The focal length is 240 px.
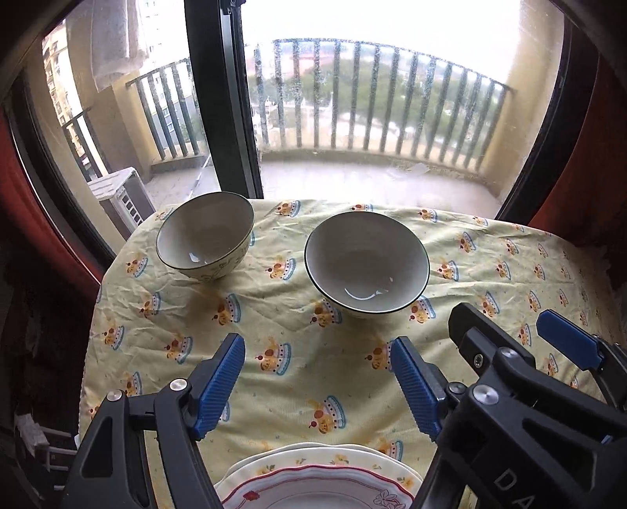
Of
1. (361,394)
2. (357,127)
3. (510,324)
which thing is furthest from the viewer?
(357,127)

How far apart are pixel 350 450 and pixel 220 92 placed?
0.54 meters

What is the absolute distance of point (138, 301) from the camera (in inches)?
10.69

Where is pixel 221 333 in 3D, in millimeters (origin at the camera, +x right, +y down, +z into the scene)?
(-109, 69, 257)

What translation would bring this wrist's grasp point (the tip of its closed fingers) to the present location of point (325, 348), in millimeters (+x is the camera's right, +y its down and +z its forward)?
(10, 45, 118)

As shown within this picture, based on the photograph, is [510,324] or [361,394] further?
[510,324]

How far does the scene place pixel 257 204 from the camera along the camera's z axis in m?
0.37

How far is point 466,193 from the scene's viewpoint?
5.360 feet

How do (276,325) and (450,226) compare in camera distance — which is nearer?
(276,325)

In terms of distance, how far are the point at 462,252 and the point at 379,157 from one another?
1.81 m

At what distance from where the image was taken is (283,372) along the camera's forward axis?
23.4 centimetres

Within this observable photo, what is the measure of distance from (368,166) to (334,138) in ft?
1.18

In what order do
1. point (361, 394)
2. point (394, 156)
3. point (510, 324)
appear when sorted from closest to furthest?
point (361, 394) < point (510, 324) < point (394, 156)

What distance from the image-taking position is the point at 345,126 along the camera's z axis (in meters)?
1.64

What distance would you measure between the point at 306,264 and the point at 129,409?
186mm

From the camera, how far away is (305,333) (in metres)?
0.26

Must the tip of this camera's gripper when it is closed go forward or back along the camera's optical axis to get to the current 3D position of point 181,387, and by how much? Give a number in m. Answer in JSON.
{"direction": "back", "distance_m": 0.059}

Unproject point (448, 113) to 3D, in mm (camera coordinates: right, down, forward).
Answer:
(1064, -1285, 1400)

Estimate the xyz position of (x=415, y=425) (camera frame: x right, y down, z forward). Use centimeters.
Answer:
(10.4, 15.8, 19.9)

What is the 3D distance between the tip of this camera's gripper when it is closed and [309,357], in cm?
12.5

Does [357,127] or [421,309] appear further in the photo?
[357,127]

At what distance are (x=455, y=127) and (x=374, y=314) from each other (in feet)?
6.95

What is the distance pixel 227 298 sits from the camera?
0.28 meters

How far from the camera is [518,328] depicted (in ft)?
0.83

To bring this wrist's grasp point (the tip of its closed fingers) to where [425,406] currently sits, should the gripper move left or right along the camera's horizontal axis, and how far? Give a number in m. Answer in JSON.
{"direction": "right", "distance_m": 0.039}

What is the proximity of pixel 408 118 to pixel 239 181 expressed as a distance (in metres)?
1.70

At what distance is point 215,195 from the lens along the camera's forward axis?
0.29 metres
